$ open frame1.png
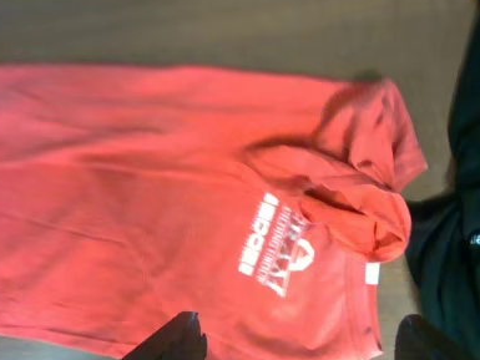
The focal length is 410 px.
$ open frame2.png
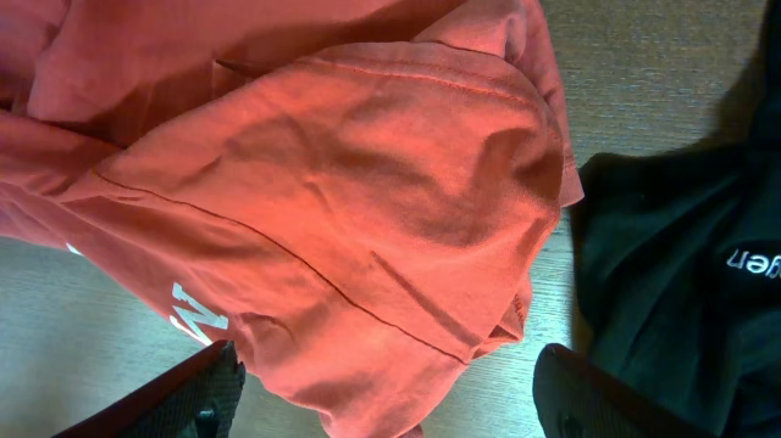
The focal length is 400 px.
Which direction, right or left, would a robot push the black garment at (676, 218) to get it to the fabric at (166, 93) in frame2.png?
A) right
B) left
B)
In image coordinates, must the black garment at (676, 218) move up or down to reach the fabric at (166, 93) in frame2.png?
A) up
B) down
A)
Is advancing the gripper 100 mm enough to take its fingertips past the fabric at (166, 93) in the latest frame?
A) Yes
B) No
B)
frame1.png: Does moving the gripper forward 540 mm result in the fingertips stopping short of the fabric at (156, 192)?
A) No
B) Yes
A)
